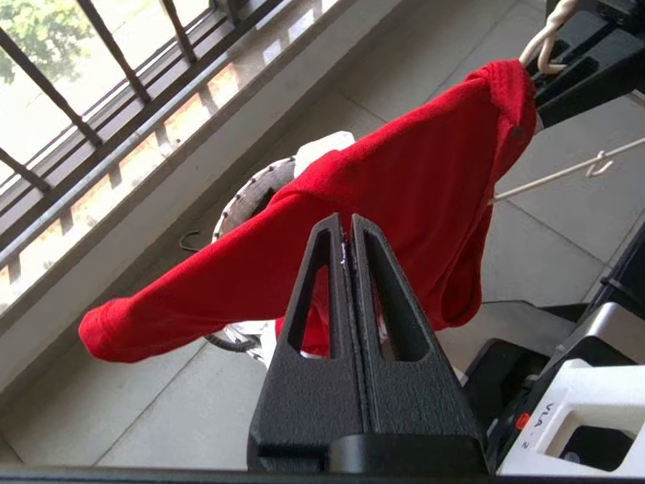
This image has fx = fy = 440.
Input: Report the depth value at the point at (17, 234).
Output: The point at (17, 234) sits about 31.6 in away.
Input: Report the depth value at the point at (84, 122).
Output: The point at (84, 122) sits about 30.8 in away.
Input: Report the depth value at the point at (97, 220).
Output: The point at (97, 220) sits about 33.1 in away.
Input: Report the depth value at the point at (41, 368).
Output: The point at (41, 368) sits about 39.0 in away.
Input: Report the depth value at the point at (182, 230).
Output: The point at (182, 230) sits about 43.8 in away.
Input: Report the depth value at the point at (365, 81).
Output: The point at (365, 81) sits about 50.1 in away.
